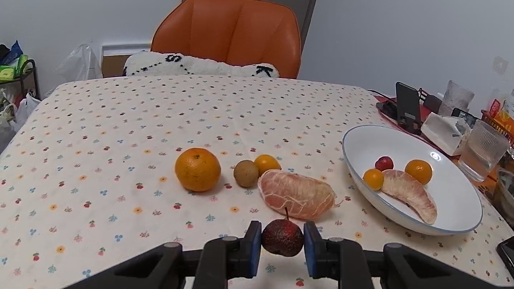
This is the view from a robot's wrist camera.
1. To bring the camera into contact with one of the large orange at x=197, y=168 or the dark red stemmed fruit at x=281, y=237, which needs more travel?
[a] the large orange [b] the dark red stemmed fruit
a
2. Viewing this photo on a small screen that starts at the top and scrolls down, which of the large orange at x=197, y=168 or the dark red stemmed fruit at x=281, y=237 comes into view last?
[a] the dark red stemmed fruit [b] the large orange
a
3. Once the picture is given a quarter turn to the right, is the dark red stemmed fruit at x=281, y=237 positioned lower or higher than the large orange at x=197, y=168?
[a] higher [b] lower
b
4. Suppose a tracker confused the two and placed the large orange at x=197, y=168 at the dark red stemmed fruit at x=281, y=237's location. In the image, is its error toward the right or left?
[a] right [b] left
a
